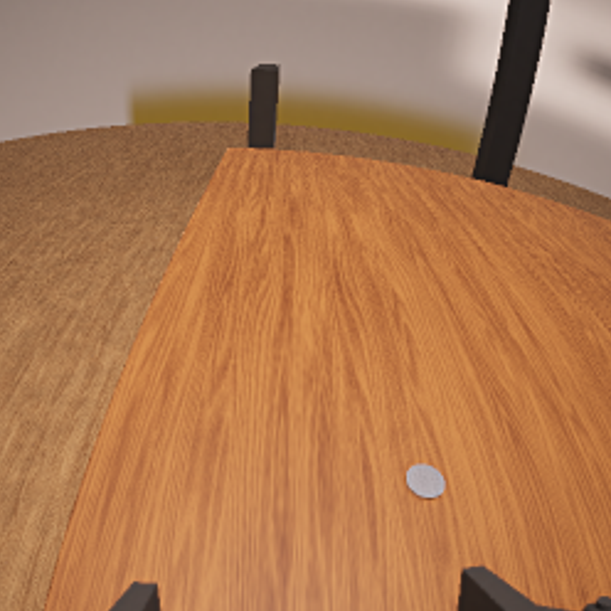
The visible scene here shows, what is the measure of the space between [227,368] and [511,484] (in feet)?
0.560

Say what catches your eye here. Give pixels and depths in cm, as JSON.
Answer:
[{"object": "coin", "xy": [424, 481], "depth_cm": 20.2}]

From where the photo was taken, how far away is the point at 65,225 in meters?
1.953

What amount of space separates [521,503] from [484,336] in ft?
0.484

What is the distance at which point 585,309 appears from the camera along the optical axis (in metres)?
0.402

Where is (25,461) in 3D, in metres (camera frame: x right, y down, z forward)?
(-0.632, 0.320, 0.845)

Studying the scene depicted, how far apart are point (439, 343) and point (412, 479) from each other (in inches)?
4.91

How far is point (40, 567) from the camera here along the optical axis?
25.31 inches

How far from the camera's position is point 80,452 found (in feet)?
2.921

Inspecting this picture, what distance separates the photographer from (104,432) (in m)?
0.208

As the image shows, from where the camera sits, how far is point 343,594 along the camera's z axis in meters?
0.151

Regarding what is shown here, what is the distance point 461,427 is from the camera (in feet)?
0.787

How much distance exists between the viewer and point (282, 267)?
370 millimetres

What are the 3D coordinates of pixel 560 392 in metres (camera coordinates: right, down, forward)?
(0.179, 0.050, 0.281)
